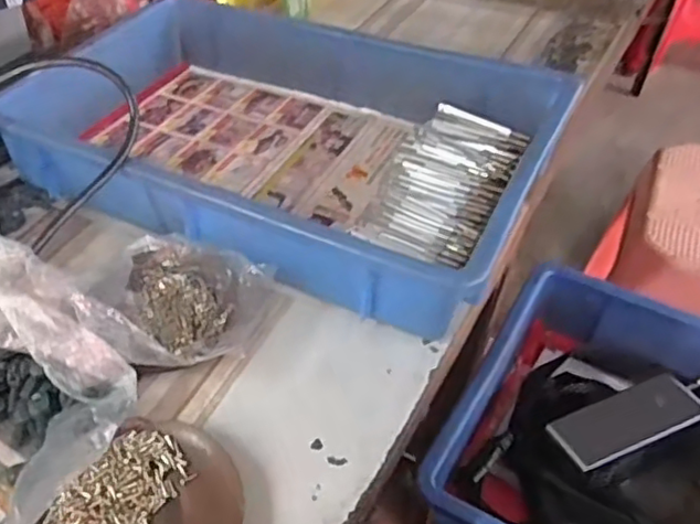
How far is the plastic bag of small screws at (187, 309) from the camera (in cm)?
48.6
